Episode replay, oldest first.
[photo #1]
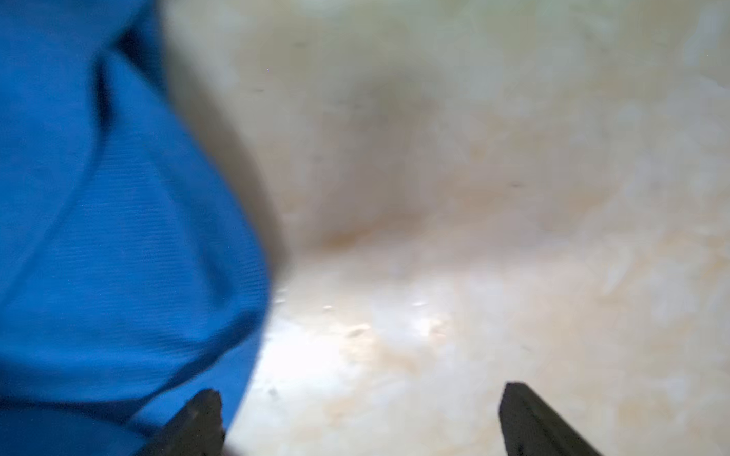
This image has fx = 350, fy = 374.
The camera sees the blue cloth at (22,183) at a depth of 5 in.
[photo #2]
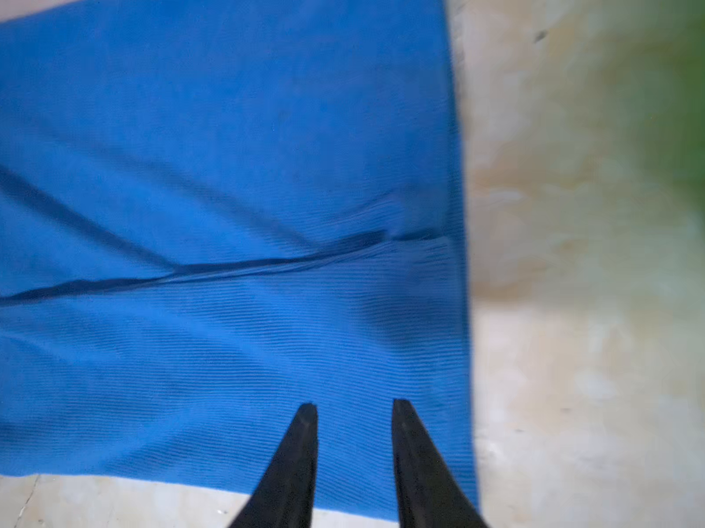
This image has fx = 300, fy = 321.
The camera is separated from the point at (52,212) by 7 in.
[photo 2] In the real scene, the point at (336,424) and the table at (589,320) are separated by 5 in, point to point.
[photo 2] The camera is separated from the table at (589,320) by 5 in.
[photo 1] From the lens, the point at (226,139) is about 5 in away.
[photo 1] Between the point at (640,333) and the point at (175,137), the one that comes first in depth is the point at (175,137).
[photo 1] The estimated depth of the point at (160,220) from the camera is 5 in.
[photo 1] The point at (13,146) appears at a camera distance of 5 in.
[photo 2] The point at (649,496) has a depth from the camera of 5 in.
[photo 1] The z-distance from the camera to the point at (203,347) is 6 in.
